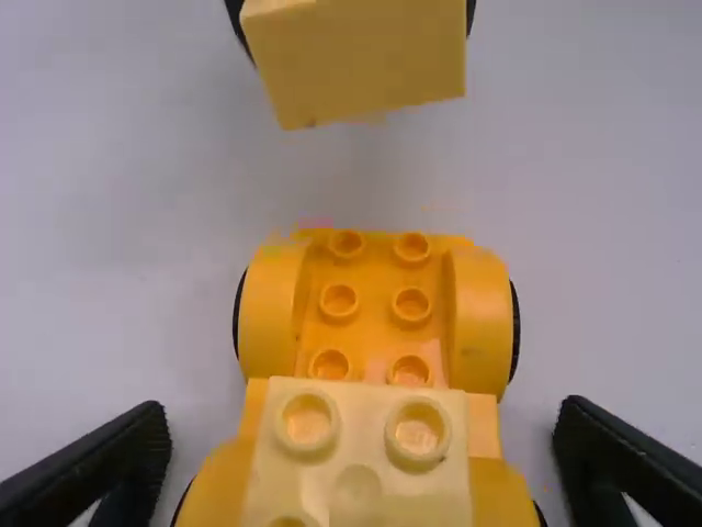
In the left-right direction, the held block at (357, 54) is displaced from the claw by 1 mm left.
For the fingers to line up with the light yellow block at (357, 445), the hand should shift 1 mm left.
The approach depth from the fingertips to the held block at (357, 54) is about 12 mm.
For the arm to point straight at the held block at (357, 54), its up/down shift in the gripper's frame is 73 mm up.
